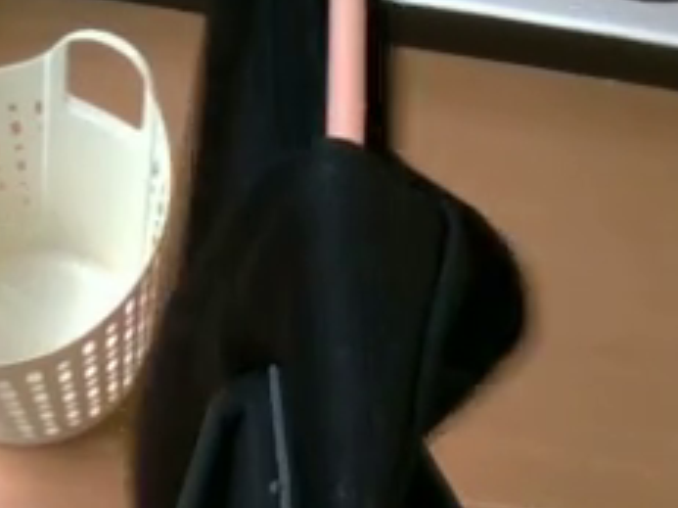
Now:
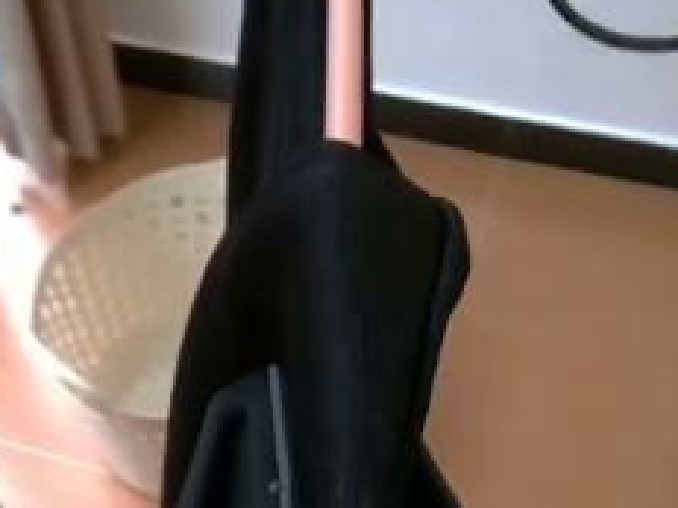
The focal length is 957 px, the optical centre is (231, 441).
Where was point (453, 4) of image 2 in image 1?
out of view
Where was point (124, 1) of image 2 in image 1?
out of view
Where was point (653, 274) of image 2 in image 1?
[495, 155]
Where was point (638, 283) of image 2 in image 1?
[481, 165]
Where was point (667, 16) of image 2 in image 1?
out of view
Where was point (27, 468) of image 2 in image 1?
out of view
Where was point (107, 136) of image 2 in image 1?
out of view
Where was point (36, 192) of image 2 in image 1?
out of view
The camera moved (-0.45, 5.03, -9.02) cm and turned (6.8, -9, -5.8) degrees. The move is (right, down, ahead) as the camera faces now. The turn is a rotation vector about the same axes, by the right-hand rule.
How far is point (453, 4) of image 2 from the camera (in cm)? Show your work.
In image 1: out of view, so can't triangulate
Depth by eye ≈ 148.3 cm
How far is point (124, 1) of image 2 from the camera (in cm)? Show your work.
In image 1: out of view, so can't triangulate
Depth by eye ≈ 159.7 cm
